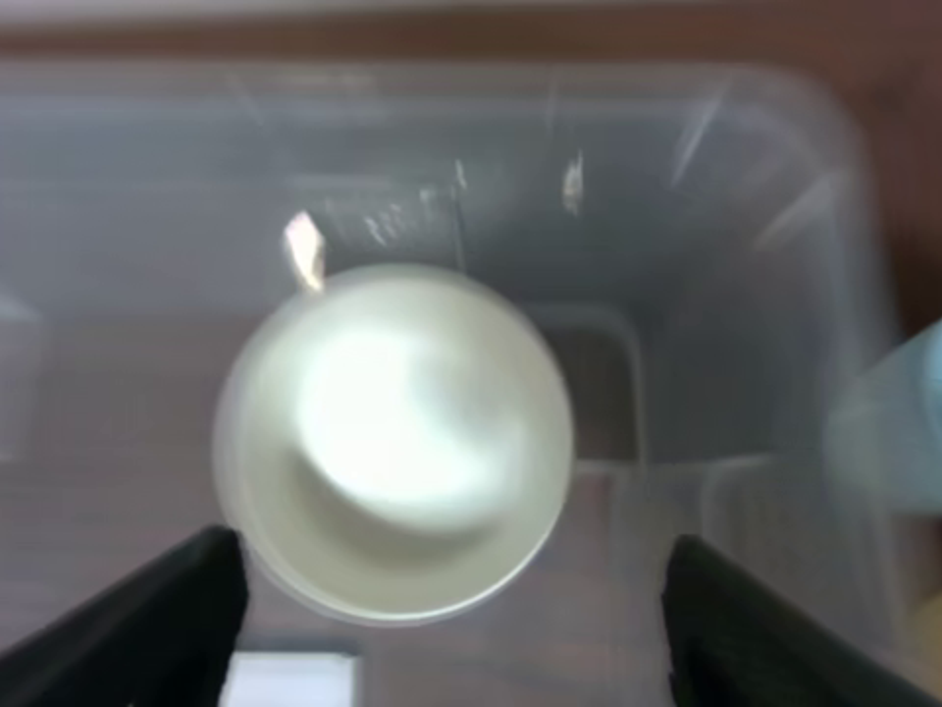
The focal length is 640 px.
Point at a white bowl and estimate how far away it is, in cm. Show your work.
Pixel: (393, 442)
Opposite edges: (267, 573), (522, 317)
Size in the image = sqrt((522 - 267)^2 + (573 - 317)^2) = 361 px
Real size: about 11.7 cm
Distance from the camera = focal length * real size / size in the image = 640 * 11.7 / 361 = 20.7 cm
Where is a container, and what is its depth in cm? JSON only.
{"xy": [59, 234], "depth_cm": 23.0}
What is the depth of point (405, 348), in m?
0.228
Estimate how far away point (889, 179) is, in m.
0.305
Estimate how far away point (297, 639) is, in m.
0.245
